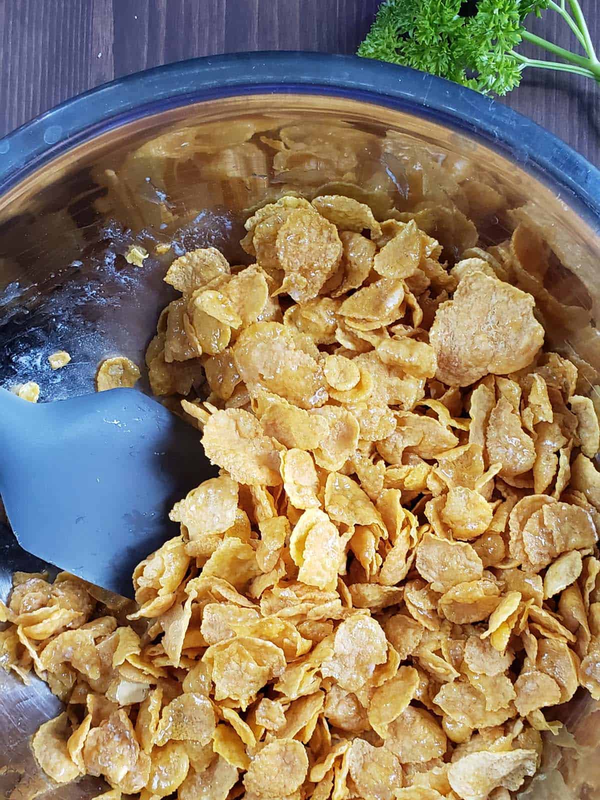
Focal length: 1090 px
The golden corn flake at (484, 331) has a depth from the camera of 34 centimeters.
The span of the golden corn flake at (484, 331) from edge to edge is 3 centimeters.
